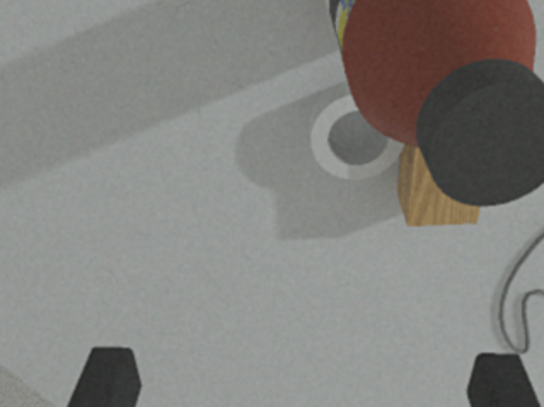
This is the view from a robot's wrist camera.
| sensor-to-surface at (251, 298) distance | 0.377 metres |
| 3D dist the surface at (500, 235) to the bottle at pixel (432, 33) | 0.245 metres |
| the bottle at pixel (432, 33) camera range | 0.134 metres |
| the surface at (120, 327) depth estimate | 0.394 metres |
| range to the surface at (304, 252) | 0.354 metres |
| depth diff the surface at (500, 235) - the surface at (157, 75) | 0.056 metres |
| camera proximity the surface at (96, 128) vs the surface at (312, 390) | The surface at (96, 128) |
